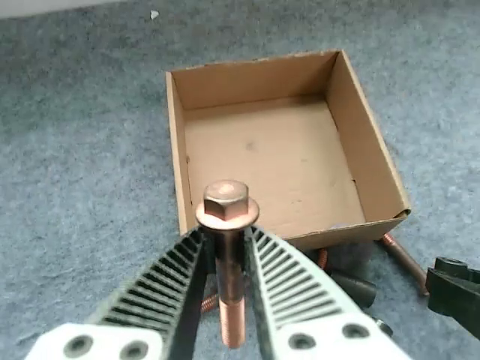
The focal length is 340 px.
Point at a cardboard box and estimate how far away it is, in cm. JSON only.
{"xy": [283, 125], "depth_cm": 31.9}
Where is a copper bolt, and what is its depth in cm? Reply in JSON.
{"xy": [394, 247], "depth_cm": 26.6}
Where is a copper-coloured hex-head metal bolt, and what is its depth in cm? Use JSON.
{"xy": [227, 210], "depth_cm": 11.0}
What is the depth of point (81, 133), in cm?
31.3
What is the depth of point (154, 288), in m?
0.09
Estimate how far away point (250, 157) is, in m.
0.30
